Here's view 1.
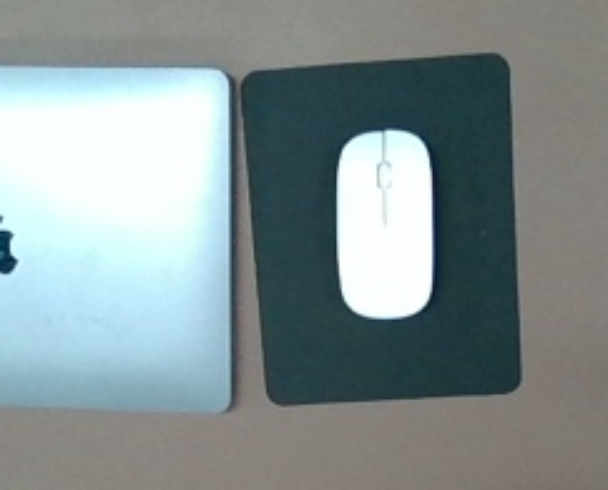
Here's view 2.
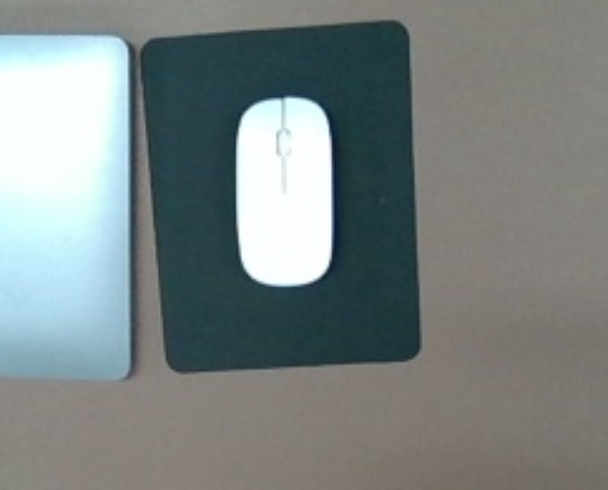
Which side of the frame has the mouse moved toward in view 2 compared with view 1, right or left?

Left.

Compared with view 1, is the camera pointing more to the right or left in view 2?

Right.

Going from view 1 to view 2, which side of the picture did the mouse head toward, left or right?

Left.

